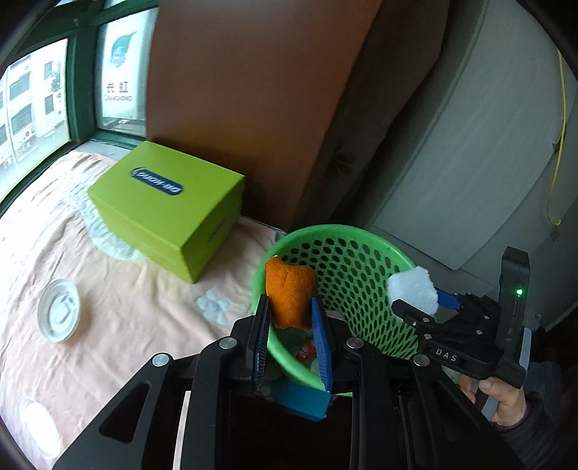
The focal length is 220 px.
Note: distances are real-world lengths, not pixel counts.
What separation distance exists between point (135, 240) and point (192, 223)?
110 millimetres

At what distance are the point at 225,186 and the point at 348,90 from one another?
0.192m

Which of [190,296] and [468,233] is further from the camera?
[468,233]

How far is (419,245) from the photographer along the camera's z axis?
1.902 ft

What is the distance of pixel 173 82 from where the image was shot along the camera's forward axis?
0.736ft

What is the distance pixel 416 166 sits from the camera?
1.418 feet

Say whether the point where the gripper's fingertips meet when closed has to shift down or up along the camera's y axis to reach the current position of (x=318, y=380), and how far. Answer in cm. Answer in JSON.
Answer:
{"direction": "down", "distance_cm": 10.3}

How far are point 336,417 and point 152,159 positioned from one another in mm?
603

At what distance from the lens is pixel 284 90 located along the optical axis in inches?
8.56

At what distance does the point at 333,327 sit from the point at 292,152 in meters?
0.242

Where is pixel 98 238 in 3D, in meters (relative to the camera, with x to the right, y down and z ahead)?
(-0.313, -0.012, 0.268)

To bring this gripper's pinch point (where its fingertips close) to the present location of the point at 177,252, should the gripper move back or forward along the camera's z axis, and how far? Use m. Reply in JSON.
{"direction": "forward", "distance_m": 0.080}

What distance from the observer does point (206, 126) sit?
0.272 metres

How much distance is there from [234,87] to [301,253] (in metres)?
0.274

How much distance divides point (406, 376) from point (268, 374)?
411mm

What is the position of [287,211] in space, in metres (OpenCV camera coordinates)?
(-0.001, -0.054, 0.347)

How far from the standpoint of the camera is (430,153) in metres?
0.399

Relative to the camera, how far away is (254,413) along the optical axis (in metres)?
0.348

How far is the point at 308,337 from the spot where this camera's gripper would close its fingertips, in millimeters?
338

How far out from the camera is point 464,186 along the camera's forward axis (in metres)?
0.410

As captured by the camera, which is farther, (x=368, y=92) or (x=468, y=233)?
(x=468, y=233)

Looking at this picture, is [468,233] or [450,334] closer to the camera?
[450,334]

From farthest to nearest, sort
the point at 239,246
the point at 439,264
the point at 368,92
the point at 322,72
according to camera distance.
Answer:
the point at 439,264 > the point at 368,92 > the point at 239,246 > the point at 322,72

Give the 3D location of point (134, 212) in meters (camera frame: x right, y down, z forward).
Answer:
(-0.182, -0.040, 0.216)

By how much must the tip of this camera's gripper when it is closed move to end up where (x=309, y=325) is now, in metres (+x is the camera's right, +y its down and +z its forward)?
(0.012, 0.011, -0.008)

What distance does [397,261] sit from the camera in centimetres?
35.1

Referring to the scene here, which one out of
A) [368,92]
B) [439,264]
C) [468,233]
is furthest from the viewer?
[439,264]
